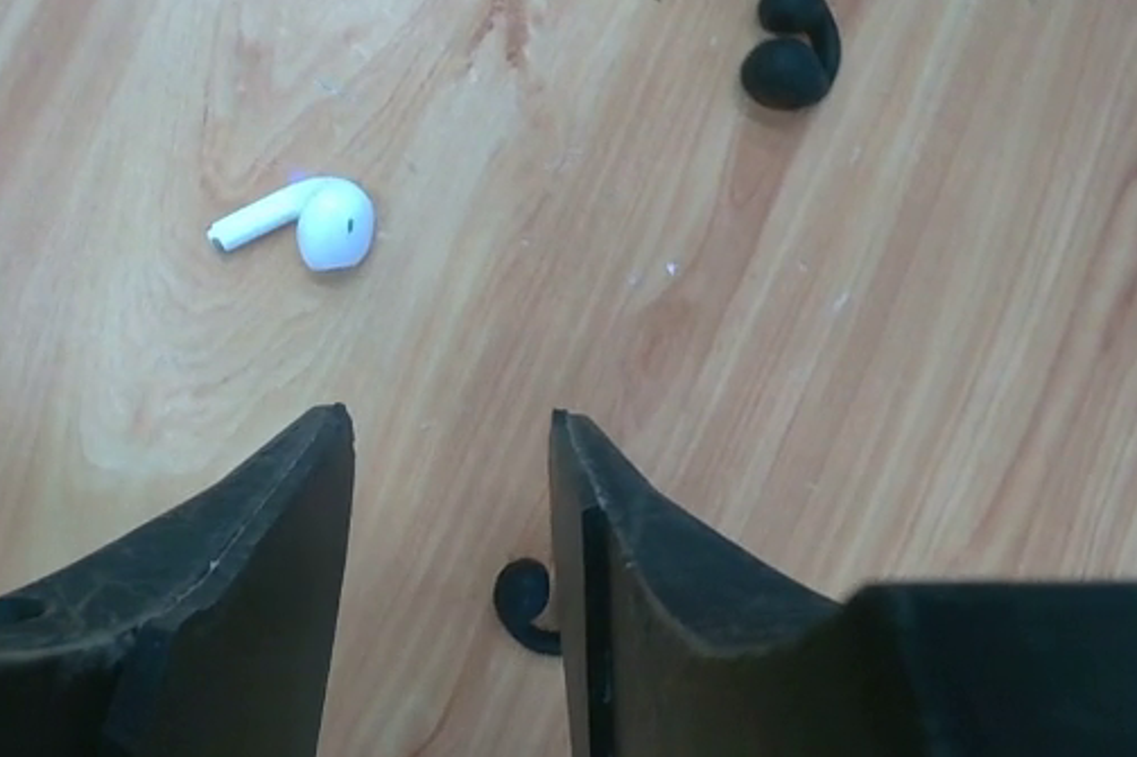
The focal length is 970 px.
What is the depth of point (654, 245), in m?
0.208
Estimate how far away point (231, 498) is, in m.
0.107
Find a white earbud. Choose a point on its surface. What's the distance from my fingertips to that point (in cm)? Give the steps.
Where the fingertips would meet: at (446, 442), depth ≈ 14.9 cm
White earbud: at (324, 204), depth ≈ 18.6 cm
Ahead = object depth - fingertip depth = 18.6 - 14.9 = 3.7 cm
Right of the fingertips ≈ -2.5 cm
Down from the fingertips ≈ -4.1 cm
Total distance = √(ahead² + right² + down²) = √(3.7² + (-2.5)² + (-4.1)²) = 6.1 cm
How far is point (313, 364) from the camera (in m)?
0.197
